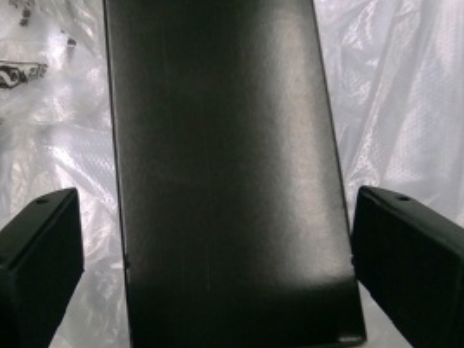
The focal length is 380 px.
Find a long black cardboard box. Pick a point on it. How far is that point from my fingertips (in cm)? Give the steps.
Where the fingertips would meet: at (212, 203), depth ≈ 11.2 cm
Long black cardboard box: at (224, 163), depth ≈ 7.9 cm
Ahead = object depth − fingertip depth = 7.9 − 11.2 = -3.3 cm
Right of the fingertips ≈ 0.0 cm
Down from the fingertips ≈ -1.0 cm
Distance = √(ahead² + right² + down²) = √((-3.3)² + 0.0² + (-1.0)²) = 3.4 cm
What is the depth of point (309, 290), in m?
0.07
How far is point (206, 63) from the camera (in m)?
0.08
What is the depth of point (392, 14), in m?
0.14
